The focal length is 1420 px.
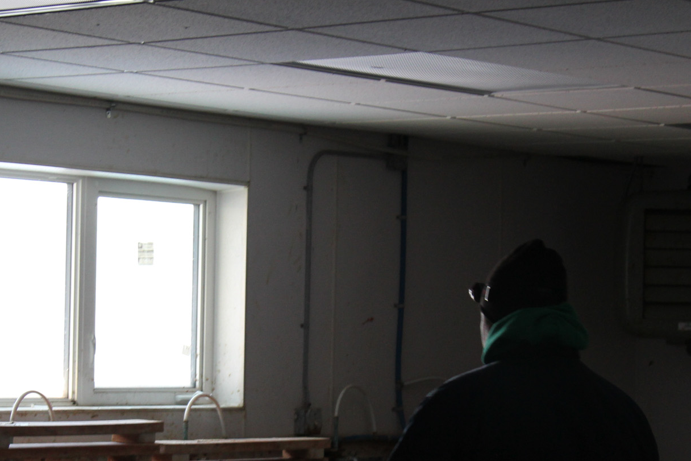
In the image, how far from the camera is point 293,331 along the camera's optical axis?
7.36 meters

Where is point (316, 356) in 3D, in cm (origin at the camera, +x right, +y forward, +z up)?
(-15, 747, -66)

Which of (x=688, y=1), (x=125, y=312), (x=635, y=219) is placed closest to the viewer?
(x=688, y=1)

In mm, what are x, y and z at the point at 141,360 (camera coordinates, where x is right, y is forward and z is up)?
(-1005, 6992, -639)

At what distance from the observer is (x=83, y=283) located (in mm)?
6708

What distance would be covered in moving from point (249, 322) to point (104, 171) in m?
1.11

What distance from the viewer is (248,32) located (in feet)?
16.2

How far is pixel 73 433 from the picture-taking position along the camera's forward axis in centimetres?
568

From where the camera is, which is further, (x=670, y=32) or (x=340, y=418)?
(x=340, y=418)

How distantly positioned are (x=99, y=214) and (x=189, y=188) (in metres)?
0.54

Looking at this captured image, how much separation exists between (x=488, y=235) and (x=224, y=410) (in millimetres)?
2104

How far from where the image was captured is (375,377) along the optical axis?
306 inches

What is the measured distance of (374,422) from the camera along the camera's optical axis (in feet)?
25.3

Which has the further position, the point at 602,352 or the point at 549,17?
the point at 602,352

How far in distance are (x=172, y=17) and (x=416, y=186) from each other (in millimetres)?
3414

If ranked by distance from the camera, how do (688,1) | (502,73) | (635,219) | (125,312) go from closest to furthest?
1. (688,1)
2. (502,73)
3. (125,312)
4. (635,219)

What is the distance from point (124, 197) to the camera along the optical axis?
6929 mm

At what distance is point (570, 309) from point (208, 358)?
4.56 m

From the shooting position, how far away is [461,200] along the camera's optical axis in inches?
323

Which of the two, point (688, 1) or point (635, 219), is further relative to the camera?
point (635, 219)

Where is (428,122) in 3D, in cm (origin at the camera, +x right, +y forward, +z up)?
(42, 714, 54)

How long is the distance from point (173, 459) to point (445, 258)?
2.54m

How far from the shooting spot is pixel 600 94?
20.3 ft
